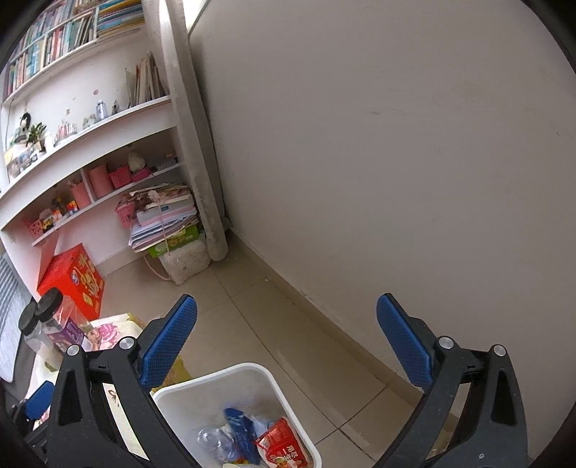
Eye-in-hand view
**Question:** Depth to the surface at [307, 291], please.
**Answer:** 62.3 cm.

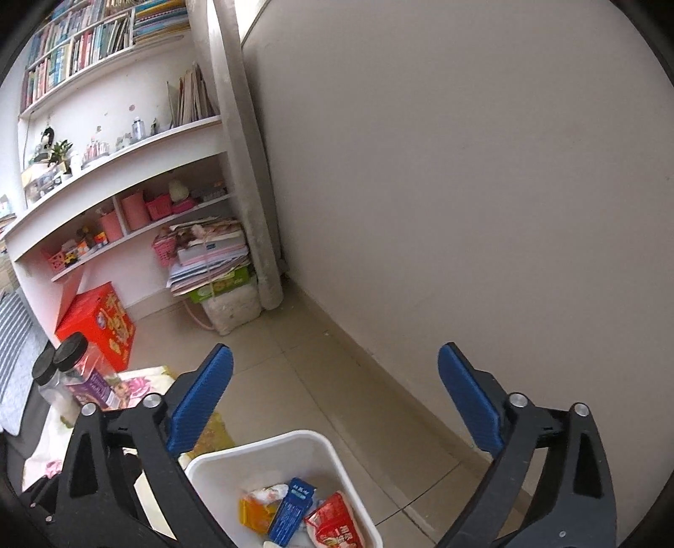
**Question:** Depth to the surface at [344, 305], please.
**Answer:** 68.1 cm.

